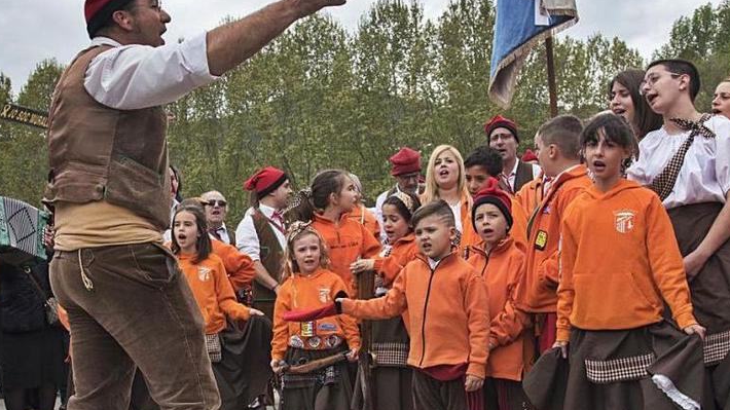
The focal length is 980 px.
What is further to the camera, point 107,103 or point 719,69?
point 719,69

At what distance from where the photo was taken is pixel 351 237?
7466mm

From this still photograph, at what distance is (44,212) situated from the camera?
800 cm

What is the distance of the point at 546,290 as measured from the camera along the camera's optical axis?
558 cm

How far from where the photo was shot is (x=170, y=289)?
3675mm

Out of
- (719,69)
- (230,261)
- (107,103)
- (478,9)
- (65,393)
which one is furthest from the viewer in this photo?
(719,69)

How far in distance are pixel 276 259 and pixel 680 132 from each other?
4575mm

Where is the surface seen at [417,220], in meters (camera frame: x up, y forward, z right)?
(-0.09, 5.96, 0.32)

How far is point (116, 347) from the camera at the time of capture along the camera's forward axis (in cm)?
385

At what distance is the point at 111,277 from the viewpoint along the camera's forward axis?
3590 mm

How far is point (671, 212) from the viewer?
4.98 meters

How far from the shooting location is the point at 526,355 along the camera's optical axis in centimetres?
582

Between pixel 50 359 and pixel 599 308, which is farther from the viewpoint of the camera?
pixel 50 359

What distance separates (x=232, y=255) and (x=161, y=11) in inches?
167

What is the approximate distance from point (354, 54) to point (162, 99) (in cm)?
3323

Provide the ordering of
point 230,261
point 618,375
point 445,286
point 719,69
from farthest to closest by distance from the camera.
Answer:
1. point 719,69
2. point 230,261
3. point 445,286
4. point 618,375

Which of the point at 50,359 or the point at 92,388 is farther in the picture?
the point at 50,359

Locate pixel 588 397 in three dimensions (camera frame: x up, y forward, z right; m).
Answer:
(-0.90, 4.66, 1.05)

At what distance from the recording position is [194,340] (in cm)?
367

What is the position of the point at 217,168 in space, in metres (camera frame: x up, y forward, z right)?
(1.43, 37.77, -5.69)

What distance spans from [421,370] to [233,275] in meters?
2.68

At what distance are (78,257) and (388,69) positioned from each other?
31816 mm

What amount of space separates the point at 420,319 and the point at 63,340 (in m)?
4.16
